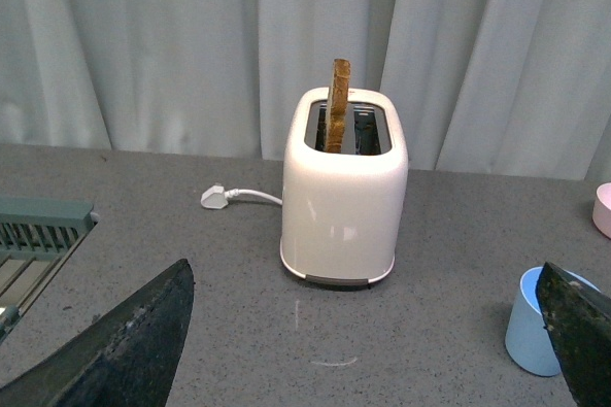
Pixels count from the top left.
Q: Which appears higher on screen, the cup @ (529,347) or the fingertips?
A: In the image, the fingertips appear higher than the cup @ (529,347).
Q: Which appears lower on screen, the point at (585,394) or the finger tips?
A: The point at (585,394) is lower in the image.
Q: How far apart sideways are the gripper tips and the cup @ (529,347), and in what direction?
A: I'd say 183 millimeters to the right.
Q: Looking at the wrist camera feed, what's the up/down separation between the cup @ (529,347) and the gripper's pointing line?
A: A correction of 246 millimeters down.
